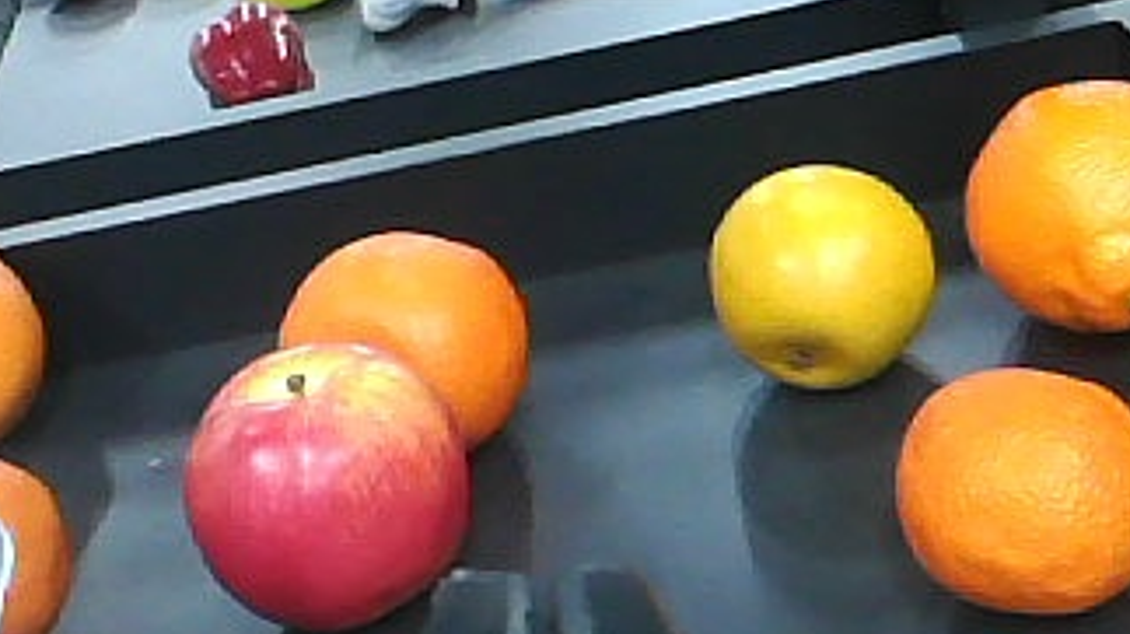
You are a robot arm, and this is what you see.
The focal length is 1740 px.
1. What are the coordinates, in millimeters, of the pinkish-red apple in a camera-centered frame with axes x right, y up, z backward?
(-64, -65, -565)
